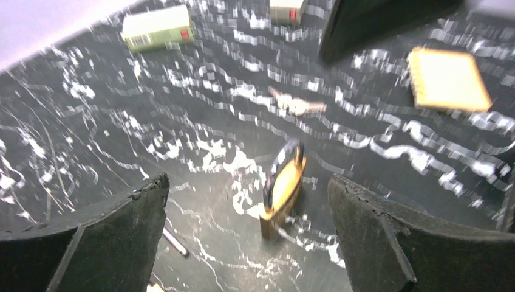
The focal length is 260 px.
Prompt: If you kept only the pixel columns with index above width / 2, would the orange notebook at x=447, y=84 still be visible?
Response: Yes.

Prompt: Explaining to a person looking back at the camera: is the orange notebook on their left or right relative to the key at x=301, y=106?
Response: Left.

